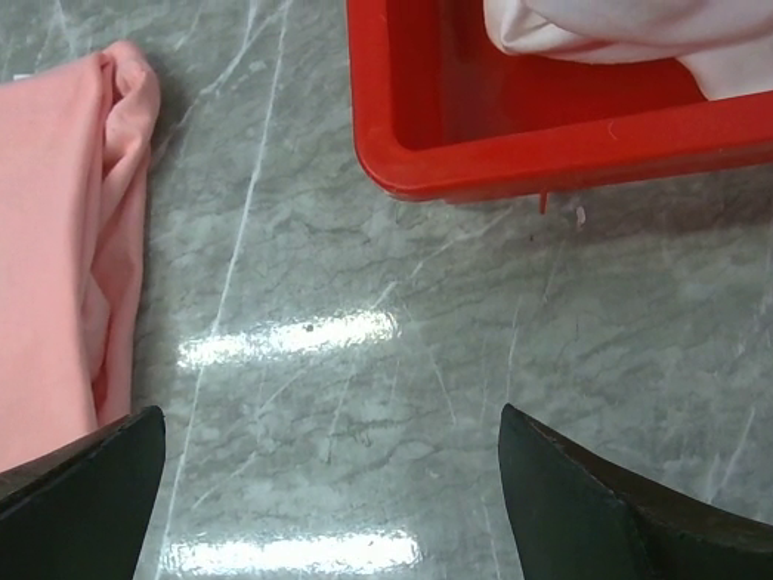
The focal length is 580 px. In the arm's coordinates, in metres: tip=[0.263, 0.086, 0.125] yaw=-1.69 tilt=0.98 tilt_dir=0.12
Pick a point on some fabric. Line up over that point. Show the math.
Fabric: pixel (6, 188)
Going straight down, the gripper lands at: (425, 409)
Gap right in the image ≈ -0.218 m
Gap up in the image ≈ 0.115 m
Image right, in the arm's axes = (cos(yaw), sin(yaw)) = (cos(-1.69), sin(-1.69)) = (-0.119, -0.993)
Image up, in the arm's axes = (-sin(yaw), cos(yaw)) = (0.993, -0.119)
Move = gap right × image right + gap up × image up = -0.218 × (-0.119, -0.993) + 0.115 × (0.993, -0.119) = (0.140, 0.203) m
New position = tip + move = (0.263, 0.086) + (0.140, 0.203) = (0.403, 0.289) m
Distance to move = √(0.140² + 0.203²) = 0.247 m
Lined up already (within 0.02 m)? 0.247 ≥ 0.02, so no
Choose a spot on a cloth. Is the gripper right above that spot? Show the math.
Cloth: pixel (739, 45)
Going straight down, the gripper lands at: (425, 409)
Gap right in the image ≈ 0.119 m
Gap up in the image ≈ 0.132 m
Image right, in the arm's axes = (cos(yaw), sin(yaw)) = (cos(-1.69), sin(-1.69)) = (-0.119, -0.993)
Image up, in the arm's axes = (-sin(yaw), cos(yaw)) = (0.993, -0.119)
Move = gap right × image right + gap up × image up = 0.119 × (-0.119, -0.993) + 0.132 × (0.993, -0.119) = (0.117, -0.134) m
New position = tip + move = (0.263, 0.086) + (0.117, -0.134) = (0.380, -0.048) m
Distance to move = √(0.117² + (-0.134)²) = 0.178 m
Lined up (within 0.02 m)? 0.178 ≥ 0.02, so no
